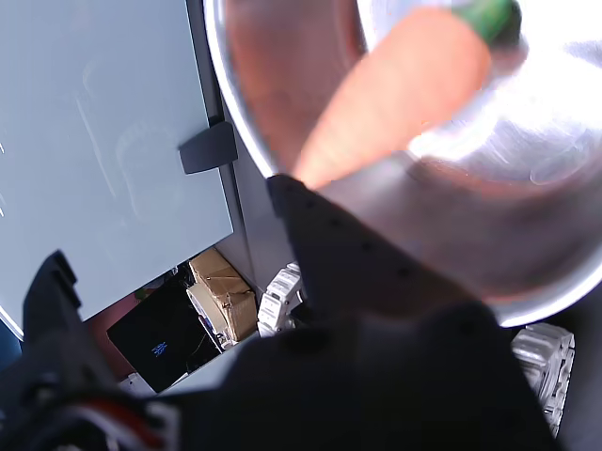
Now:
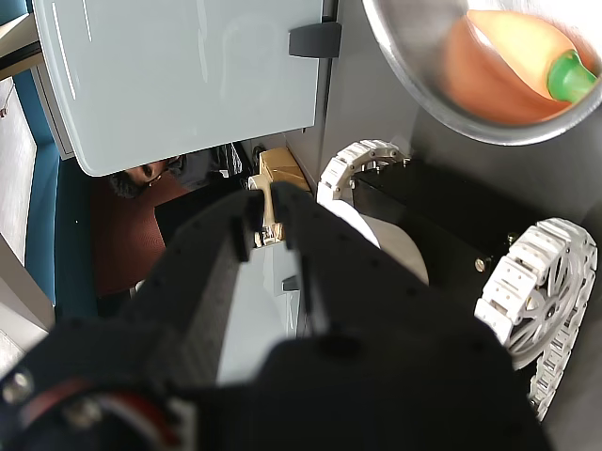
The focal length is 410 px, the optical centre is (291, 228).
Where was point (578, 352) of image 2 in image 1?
[570, 408]
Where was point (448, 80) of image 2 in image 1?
[371, 220]
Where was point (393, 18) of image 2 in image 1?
[287, 154]
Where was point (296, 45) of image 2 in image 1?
[189, 161]
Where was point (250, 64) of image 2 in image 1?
[149, 196]
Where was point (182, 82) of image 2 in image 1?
[87, 236]
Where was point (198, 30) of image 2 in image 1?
[84, 180]
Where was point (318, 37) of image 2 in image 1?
[209, 144]
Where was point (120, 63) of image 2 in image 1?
[20, 237]
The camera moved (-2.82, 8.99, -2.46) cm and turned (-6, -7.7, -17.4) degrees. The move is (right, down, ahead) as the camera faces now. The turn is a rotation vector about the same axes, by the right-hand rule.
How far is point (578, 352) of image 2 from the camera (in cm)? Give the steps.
Same point in image 1: (570, 408)
Lens distortion: too large to triangulate
Estimated depth ≈ 24.8 cm
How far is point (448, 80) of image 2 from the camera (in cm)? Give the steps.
Same point in image 1: (371, 220)
Lens distortion: too large to triangulate
Estimated depth ≈ 24.1 cm
